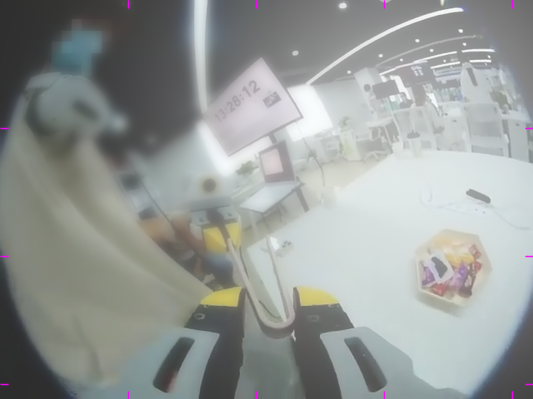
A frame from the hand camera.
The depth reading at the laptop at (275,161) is 101 cm.
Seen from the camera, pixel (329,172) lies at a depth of 391 cm.
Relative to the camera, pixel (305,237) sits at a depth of 64 cm.
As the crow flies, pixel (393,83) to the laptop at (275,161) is 361 cm.
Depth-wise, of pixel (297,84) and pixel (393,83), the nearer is pixel (393,83).
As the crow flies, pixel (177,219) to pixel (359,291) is 42 cm.
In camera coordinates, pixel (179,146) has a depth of 402 cm.
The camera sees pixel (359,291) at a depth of 33 cm.
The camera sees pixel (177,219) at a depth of 32 cm.
